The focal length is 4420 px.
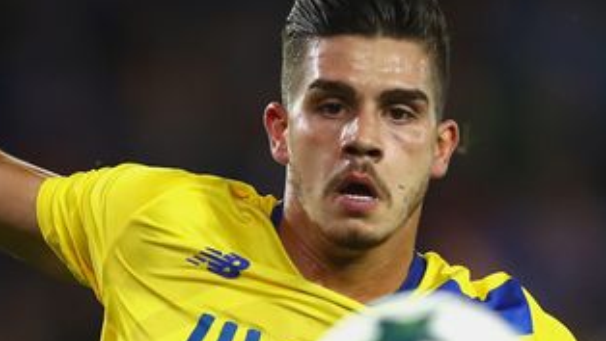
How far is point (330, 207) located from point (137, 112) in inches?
464

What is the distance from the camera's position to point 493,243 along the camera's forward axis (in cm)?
1959

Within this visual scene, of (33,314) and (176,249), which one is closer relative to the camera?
(176,249)

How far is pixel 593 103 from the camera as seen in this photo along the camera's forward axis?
21.3m

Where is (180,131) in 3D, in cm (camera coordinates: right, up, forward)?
(-56, 17, 2003)

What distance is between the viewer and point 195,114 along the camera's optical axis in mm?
20302

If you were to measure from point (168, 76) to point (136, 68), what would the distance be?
19 centimetres

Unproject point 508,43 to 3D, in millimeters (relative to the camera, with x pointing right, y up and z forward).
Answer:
(1004, 622, 21603)

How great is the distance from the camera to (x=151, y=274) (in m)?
8.64

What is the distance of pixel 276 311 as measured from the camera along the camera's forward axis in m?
8.58

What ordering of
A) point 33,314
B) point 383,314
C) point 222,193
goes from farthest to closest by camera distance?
point 33,314 → point 222,193 → point 383,314

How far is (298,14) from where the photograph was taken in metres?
9.00

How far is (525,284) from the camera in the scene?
63.2ft

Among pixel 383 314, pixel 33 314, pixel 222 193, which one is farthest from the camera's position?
pixel 33 314

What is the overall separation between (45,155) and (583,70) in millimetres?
3048

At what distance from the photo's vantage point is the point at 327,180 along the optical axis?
863 centimetres

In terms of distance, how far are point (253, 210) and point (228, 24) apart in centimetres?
1228

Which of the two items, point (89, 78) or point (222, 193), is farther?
point (89, 78)

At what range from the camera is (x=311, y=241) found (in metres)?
8.84

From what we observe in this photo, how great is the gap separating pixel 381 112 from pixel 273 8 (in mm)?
12843

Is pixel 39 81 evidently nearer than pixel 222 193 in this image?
No

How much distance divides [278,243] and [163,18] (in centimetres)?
1252

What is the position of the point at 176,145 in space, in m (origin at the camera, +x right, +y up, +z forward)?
(-0.57, 0.11, 19.92)
